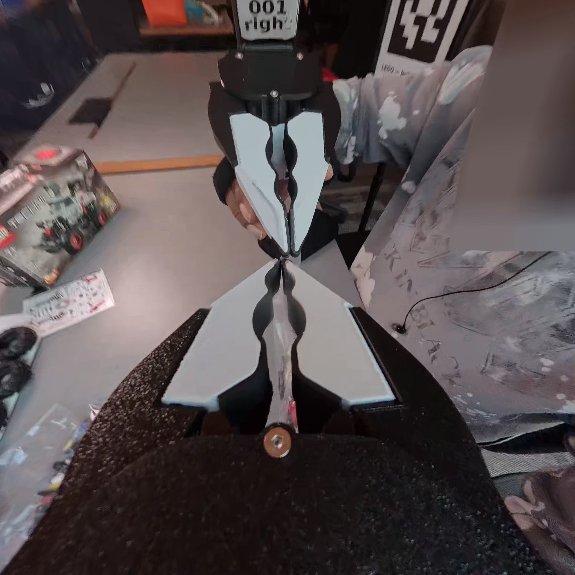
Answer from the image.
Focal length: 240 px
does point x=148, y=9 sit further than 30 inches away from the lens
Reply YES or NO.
YES
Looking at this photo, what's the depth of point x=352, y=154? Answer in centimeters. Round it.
40
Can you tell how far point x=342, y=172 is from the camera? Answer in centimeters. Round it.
121
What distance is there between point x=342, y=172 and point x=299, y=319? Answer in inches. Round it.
50
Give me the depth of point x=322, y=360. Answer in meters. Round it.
0.08
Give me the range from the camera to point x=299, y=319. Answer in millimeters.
103
